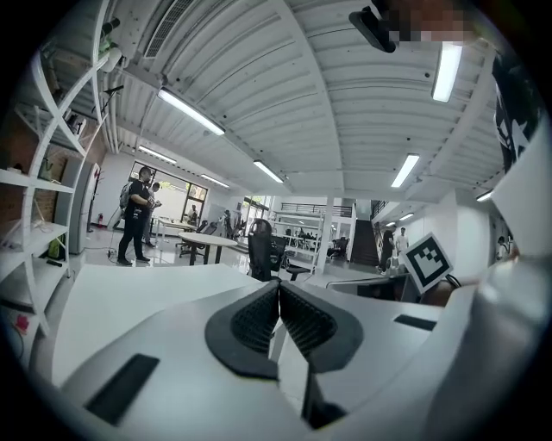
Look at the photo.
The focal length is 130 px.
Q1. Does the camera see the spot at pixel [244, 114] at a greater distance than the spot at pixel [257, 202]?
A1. no

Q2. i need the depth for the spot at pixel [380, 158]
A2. 2.23m

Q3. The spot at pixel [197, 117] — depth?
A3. 1.49m

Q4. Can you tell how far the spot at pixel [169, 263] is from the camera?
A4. 2.25m

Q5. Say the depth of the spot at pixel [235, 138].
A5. 2.44m

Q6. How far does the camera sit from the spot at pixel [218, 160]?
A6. 3.59m

